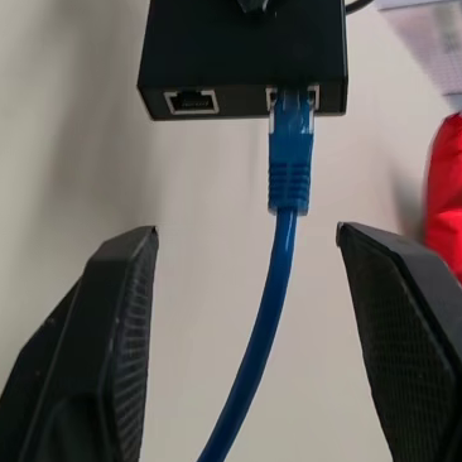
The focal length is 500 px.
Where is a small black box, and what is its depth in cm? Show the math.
Location: (215, 59)
Endpoints: (145, 38), (344, 32)
Size in pixels = √((344 - 145)² + (38 - 32)²) = 199 px
True size ≈ 5.9 cm
Depth = focal length · true size / size in pixels = 500 · 5.9 / 199 = 14.8 cm
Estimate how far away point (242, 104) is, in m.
0.152
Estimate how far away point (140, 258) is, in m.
0.084
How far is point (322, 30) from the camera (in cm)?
14.3
